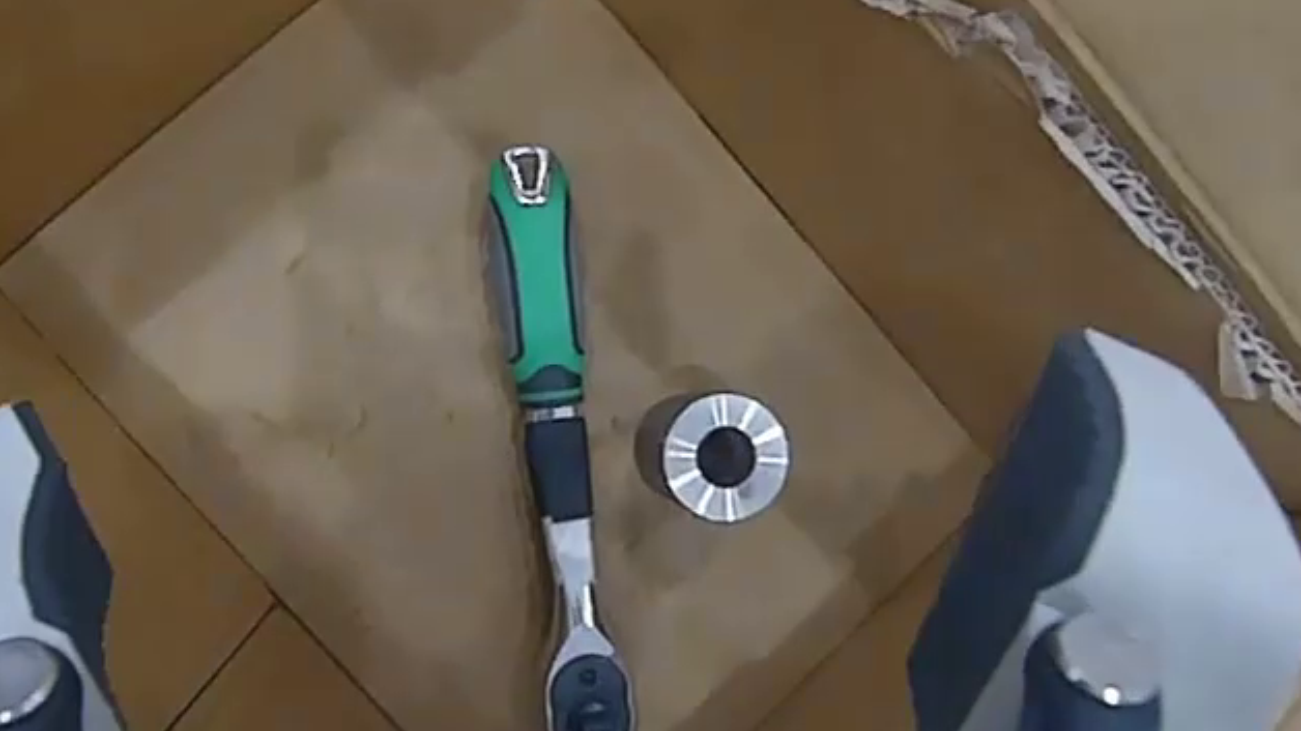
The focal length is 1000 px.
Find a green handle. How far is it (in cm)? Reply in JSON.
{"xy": [529, 183], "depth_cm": 32.7}
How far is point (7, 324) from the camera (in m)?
0.303
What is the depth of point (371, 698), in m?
0.333
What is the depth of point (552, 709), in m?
0.320
